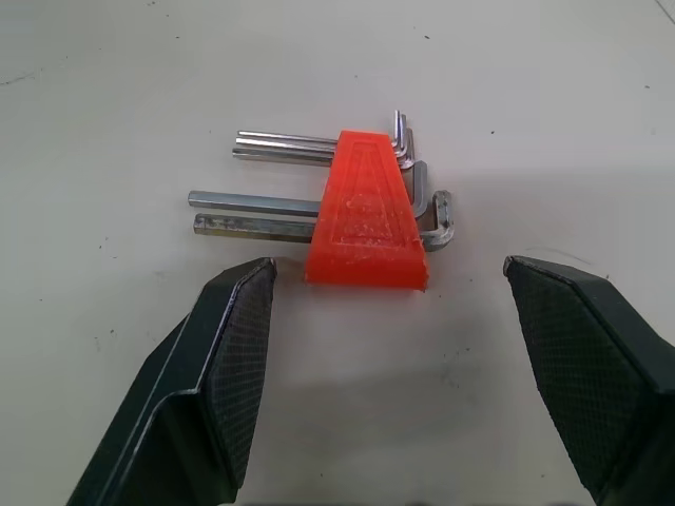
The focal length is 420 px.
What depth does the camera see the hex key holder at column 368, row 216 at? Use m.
0.101 metres
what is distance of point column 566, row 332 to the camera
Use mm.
74 millimetres
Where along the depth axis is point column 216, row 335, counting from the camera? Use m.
0.065 metres
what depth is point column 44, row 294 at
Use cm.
10.0 centimetres
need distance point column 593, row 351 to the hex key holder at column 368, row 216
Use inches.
2.1 inches
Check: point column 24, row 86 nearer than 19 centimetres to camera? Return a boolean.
True
